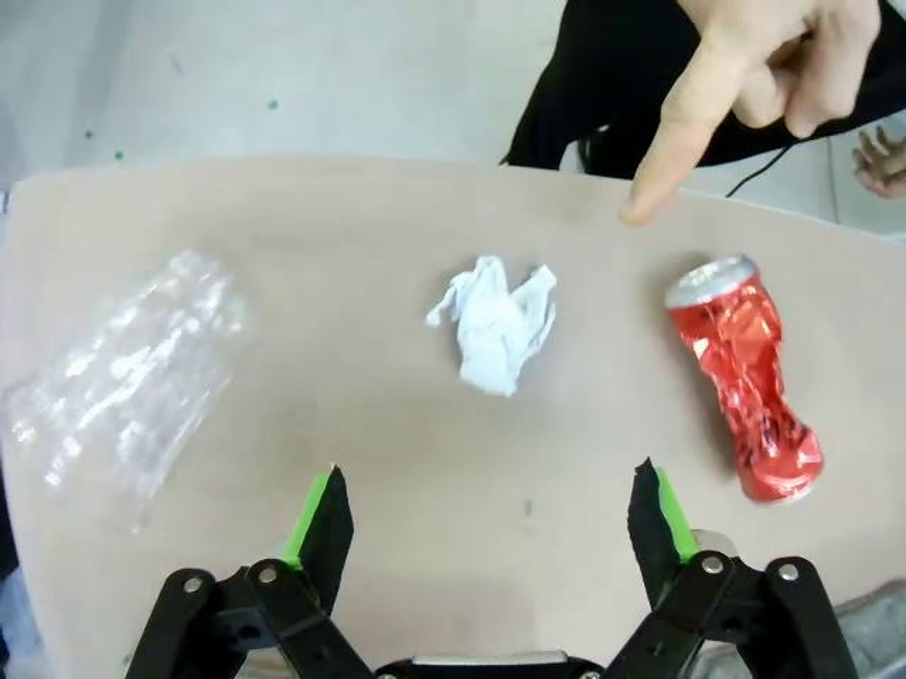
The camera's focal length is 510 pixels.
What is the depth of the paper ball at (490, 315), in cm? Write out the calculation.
Actual size ≈ 5.1 cm
Edge pixels: (448, 290), (543, 346)
Size in the image = √((543 − 448)² + (346 − 290)²) = 110 px
Depth = focal length × actual size ÷ size in the image = 510 × 5.1 ÷ 110 = 23.6 cm
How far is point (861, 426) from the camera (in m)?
0.280
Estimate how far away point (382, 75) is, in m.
1.067
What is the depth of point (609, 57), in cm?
46.6
